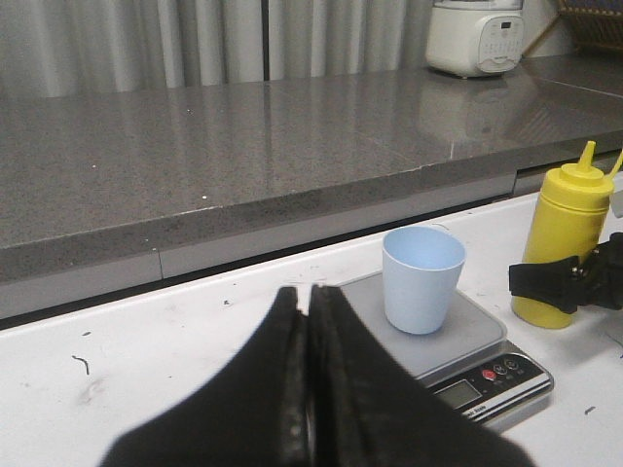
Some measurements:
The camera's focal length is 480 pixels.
Please determine whether the surface at (347, 72) is closer to the camera than the surface at (35, 196).
A. No
B. Yes
A
Give the depth of the surface at (506, 51) relative to the camera.
A. 1.20 meters
B. 2.46 meters
C. 0.59 meters
D. 0.29 meters
A
Camera-to-surface at (335, 260) range?
A. 1.00 meters
B. 1.57 meters
C. 0.64 meters
C
Which is further off, the surface at (400, 219) or the surface at (172, 326)?
A. the surface at (172, 326)
B. the surface at (400, 219)
B
what is distance of the surface at (503, 295) to the camera
A. 1.14 meters
B. 0.58 meters
C. 2.25 meters
B
